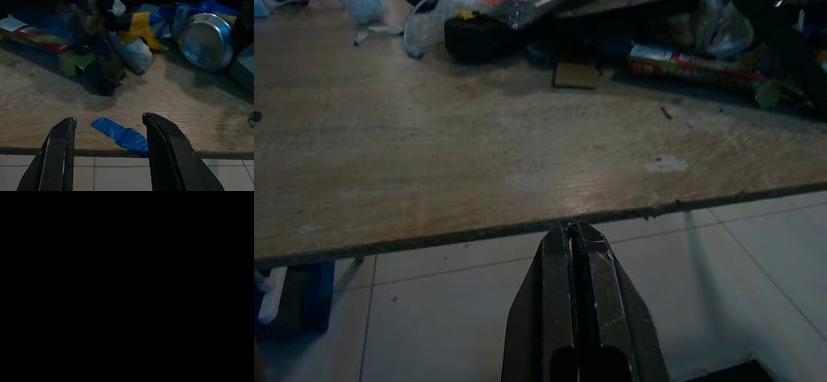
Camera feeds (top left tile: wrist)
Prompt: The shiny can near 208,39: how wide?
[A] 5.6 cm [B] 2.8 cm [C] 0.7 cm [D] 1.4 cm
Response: A

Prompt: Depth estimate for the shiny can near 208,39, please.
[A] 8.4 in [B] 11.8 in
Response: B

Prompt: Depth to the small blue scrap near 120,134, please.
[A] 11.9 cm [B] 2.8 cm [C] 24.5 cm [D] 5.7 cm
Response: C

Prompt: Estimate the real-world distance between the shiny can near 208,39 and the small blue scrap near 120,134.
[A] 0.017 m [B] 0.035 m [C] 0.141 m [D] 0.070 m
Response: C

